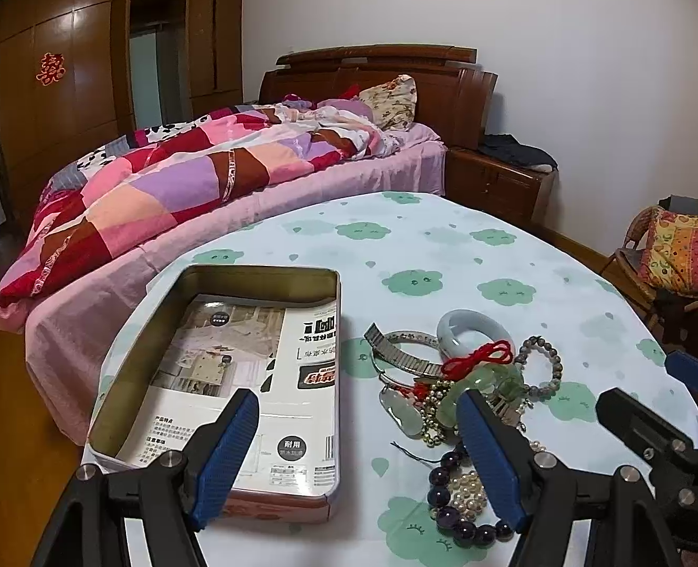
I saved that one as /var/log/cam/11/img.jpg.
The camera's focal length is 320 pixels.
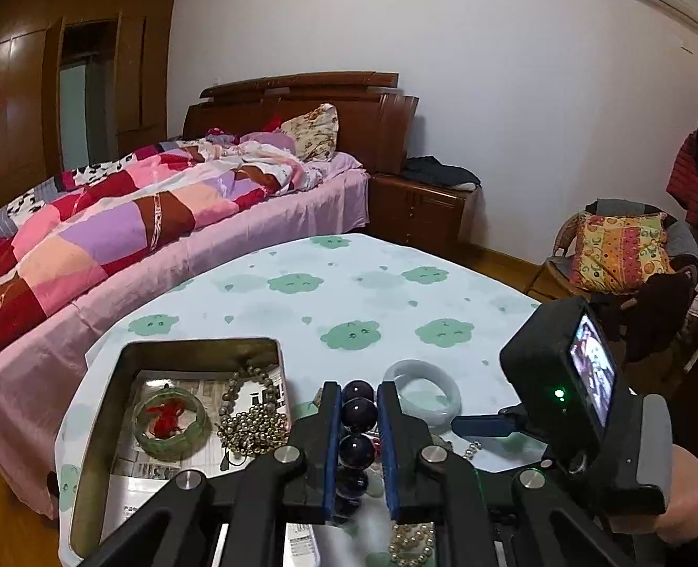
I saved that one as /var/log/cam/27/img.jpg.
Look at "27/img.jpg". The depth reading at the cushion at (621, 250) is 0.816 m.
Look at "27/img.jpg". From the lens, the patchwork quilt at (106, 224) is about 0.692 m away.
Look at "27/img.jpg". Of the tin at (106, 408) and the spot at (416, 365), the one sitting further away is the spot at (416, 365).
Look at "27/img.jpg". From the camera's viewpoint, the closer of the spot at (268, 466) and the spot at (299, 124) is the spot at (268, 466).
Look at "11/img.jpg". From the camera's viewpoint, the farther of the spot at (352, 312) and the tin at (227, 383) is the spot at (352, 312).
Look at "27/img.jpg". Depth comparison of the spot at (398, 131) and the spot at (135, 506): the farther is the spot at (398, 131).
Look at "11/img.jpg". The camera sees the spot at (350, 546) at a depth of 0.135 m.
